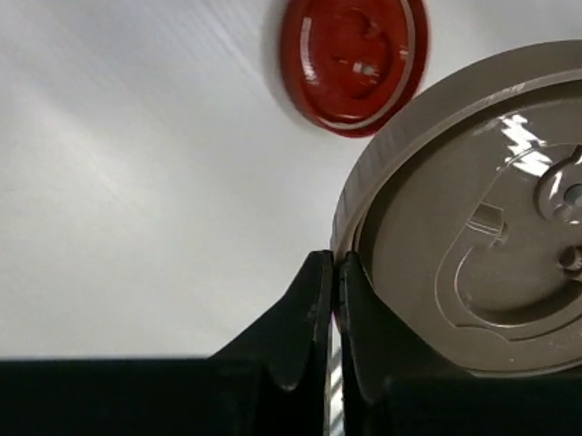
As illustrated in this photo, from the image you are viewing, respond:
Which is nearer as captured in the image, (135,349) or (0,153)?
(0,153)

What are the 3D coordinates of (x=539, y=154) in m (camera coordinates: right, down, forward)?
(0.062, -0.016, 0.132)

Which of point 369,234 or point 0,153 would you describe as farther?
point 0,153

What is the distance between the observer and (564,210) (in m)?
0.141

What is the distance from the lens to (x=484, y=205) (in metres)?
0.140

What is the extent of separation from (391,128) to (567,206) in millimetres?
54

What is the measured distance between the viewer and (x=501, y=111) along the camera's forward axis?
0.123 metres

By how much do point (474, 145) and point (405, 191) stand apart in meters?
0.020

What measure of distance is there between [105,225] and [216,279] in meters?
0.084

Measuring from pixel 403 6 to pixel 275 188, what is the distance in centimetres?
15.3

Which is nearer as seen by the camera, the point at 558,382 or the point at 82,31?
the point at 558,382

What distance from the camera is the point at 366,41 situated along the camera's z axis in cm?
36.5

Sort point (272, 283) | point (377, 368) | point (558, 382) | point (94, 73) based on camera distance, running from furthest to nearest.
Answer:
1. point (272, 283)
2. point (94, 73)
3. point (377, 368)
4. point (558, 382)

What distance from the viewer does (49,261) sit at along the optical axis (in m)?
0.303

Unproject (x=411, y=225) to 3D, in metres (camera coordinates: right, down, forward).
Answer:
(0.031, 0.002, 0.139)

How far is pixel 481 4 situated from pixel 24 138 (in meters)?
0.347

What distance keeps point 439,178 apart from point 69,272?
0.791 ft

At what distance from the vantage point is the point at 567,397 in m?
0.032

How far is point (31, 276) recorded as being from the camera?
30.0 centimetres

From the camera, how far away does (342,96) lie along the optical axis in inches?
14.40

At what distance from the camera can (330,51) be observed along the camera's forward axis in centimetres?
35.2

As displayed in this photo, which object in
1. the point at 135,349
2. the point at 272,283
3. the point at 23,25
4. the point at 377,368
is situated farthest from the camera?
the point at 272,283

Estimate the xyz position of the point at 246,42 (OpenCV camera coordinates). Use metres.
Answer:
(-0.026, -0.105, 0.325)
